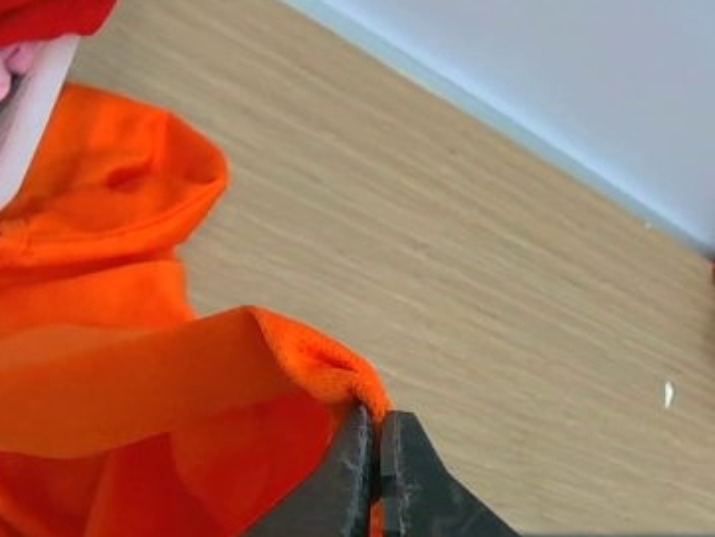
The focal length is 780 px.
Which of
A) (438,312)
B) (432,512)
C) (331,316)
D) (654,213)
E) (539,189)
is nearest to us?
(432,512)

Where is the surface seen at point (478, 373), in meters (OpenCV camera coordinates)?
(0.100, 0.087, 0.634)

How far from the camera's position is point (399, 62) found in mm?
714

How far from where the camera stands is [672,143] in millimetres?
769

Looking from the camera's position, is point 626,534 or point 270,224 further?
point 626,534

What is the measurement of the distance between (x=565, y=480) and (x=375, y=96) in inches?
14.46

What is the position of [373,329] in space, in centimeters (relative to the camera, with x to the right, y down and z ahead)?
(1.3, 4.7, 59.5)

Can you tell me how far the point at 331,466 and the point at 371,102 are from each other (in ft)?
1.957

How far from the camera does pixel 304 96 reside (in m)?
0.642

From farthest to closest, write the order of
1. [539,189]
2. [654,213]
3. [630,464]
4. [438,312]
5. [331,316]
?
[654,213]
[539,189]
[630,464]
[438,312]
[331,316]

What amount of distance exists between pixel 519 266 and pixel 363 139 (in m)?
0.182

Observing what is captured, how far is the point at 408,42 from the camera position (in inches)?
28.23

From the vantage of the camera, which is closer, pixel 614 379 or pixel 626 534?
pixel 626 534

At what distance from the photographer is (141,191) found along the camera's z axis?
511 millimetres

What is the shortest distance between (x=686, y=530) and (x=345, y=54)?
0.534m

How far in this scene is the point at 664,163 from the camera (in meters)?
0.797

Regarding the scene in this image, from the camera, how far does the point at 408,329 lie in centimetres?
61.2

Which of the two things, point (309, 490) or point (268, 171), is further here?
point (268, 171)

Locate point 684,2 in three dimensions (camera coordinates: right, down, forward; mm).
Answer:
(265, -214, 629)

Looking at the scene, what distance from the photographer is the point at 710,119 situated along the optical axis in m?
0.731

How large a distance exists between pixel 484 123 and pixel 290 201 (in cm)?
24.1

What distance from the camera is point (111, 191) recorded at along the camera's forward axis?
502 millimetres

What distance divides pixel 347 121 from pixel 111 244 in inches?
9.85
